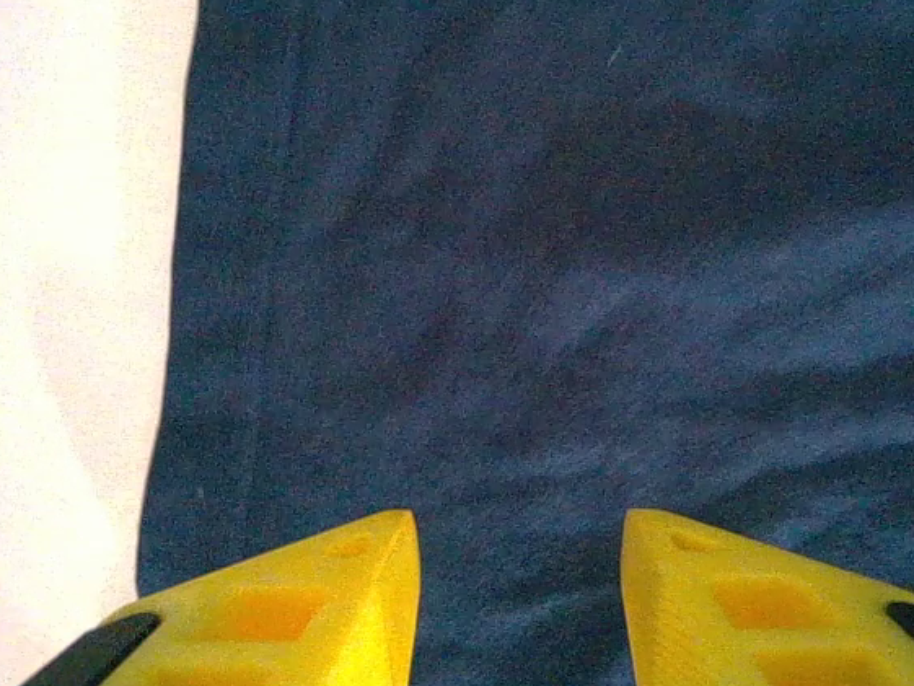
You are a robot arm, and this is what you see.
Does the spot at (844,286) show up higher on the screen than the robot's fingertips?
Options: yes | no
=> yes
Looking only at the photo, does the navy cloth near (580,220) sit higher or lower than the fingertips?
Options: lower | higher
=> higher
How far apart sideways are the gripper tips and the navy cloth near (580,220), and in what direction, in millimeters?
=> Right 12 mm.
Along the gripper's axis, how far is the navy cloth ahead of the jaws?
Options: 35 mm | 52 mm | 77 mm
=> 52 mm
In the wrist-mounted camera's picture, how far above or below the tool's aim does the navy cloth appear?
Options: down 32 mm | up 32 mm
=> up 32 mm
